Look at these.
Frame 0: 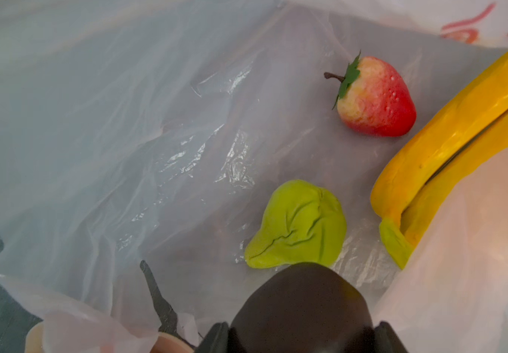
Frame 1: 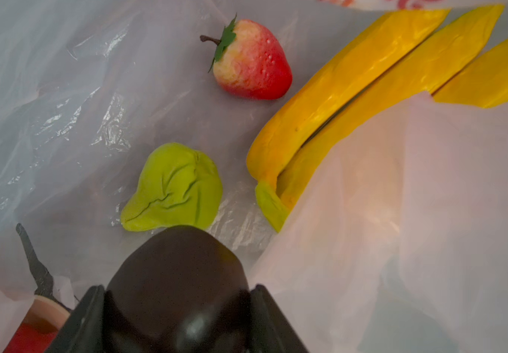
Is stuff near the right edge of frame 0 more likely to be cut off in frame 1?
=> no
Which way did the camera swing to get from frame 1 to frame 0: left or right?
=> left
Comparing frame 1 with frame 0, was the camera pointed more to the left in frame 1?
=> no
